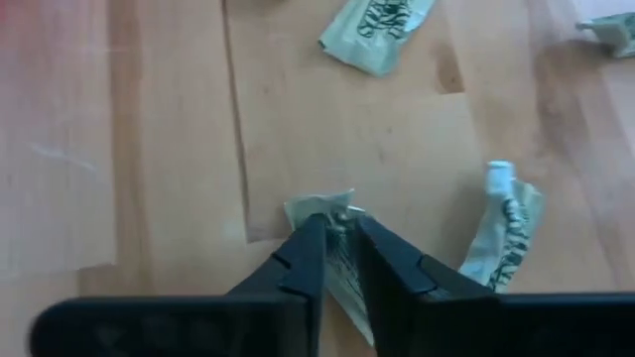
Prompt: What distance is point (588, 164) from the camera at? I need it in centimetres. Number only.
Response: 12.0

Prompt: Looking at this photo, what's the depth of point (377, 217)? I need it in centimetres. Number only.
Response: 11.4

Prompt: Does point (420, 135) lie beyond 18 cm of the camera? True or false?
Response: false

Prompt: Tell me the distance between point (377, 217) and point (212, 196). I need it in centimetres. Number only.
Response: 5.8

